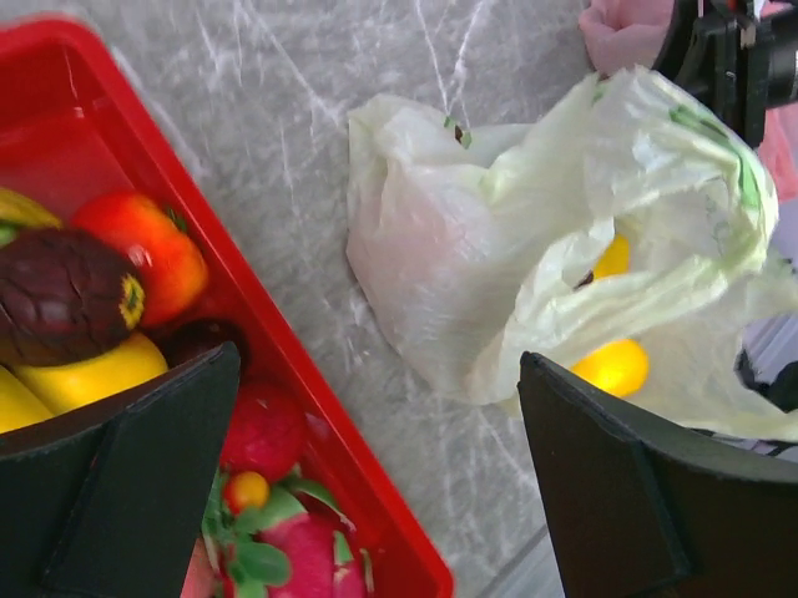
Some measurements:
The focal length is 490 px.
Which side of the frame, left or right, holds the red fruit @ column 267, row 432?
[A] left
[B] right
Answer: A
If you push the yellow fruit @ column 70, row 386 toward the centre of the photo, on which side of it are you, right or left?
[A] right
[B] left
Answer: B
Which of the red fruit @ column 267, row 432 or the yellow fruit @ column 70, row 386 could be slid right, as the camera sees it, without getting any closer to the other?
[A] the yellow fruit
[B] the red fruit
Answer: B
